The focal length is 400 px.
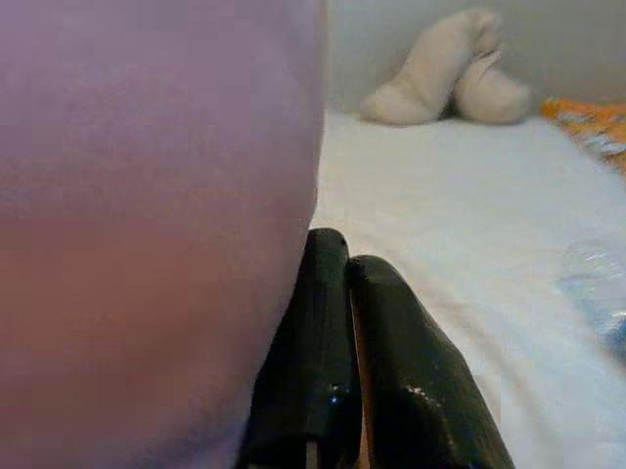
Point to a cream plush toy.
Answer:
[446, 71]

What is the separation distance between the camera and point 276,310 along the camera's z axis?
64 mm

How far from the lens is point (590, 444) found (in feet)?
0.901

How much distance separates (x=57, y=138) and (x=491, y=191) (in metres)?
0.690

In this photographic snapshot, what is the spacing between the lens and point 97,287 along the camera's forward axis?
0.062 meters

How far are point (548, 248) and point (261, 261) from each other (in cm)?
51.6

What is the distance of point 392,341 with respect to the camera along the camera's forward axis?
0.204 ft

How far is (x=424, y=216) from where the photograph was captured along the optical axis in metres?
0.585

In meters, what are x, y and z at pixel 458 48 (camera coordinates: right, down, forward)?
(0.381, -0.483, 1.033)

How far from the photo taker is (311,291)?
2.78 inches

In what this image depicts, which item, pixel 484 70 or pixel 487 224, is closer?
pixel 487 224

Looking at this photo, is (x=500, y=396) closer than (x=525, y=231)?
Yes

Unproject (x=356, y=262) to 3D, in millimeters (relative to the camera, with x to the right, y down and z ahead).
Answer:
(9, 6, 85)

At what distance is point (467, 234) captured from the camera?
526 millimetres

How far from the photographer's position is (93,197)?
0.064 m

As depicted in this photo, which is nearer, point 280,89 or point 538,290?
point 280,89

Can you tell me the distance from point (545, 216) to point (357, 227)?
27.2cm

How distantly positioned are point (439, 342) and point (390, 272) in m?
0.020
